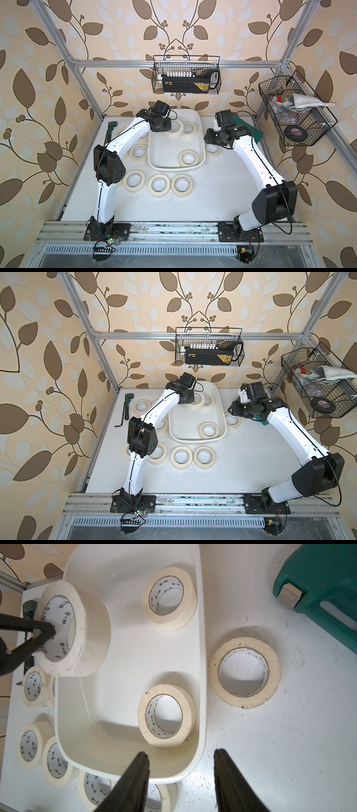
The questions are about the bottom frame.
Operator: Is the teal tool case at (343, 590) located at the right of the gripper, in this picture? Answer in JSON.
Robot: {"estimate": true}
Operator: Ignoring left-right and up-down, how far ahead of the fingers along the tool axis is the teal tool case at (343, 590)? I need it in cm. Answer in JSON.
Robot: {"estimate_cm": 18.0}
